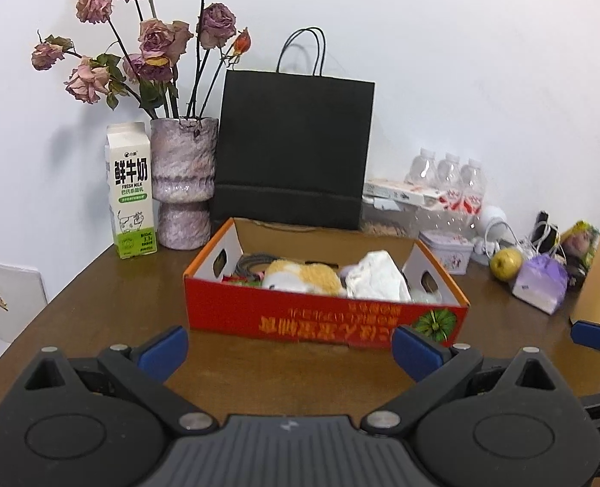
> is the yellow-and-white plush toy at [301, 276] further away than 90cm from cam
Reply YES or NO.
NO
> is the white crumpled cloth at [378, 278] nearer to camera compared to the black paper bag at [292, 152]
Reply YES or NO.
YES
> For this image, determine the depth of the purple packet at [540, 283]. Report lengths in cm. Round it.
About 46cm
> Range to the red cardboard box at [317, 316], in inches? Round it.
About 13in
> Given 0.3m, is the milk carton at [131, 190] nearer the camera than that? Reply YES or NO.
NO
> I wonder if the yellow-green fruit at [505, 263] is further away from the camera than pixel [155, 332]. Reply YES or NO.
YES
